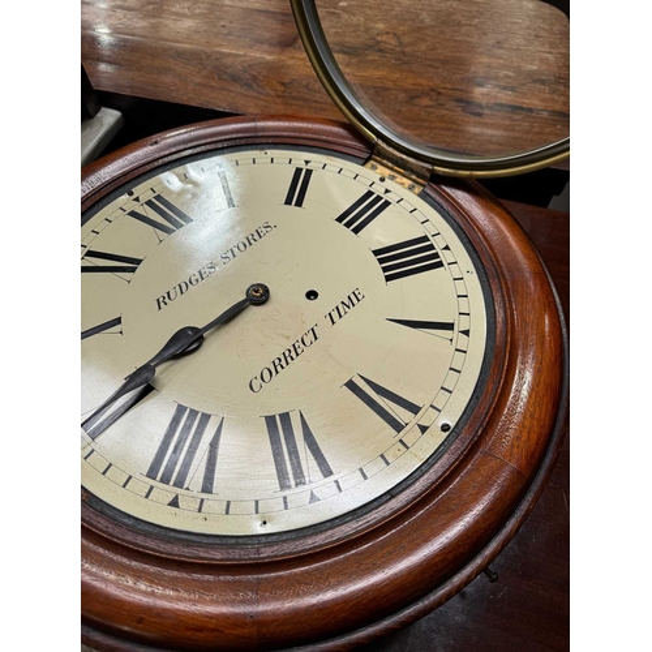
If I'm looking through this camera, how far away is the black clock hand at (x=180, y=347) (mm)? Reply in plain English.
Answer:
From the lens, the black clock hand at (x=180, y=347) is about 655 mm away.
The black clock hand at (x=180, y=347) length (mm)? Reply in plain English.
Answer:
In the real world, the longest dimension of the black clock hand at (x=180, y=347) is about 142 mm.
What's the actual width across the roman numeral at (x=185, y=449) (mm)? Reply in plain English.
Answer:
In reality, the roman numeral at (x=185, y=449) is 35 mm wide.
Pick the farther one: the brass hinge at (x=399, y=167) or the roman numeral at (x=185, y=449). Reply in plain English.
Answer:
Of the brass hinge at (x=399, y=167) and the roman numeral at (x=185, y=449), the one sitting further away is the brass hinge.
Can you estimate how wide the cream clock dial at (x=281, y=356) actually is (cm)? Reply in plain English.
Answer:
The estimated width of the cream clock dial at (x=281, y=356) is 26.6 cm.
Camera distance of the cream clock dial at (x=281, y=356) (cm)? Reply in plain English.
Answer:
Seen from the camera, the cream clock dial at (x=281, y=356) lies at a depth of 66.0 cm.
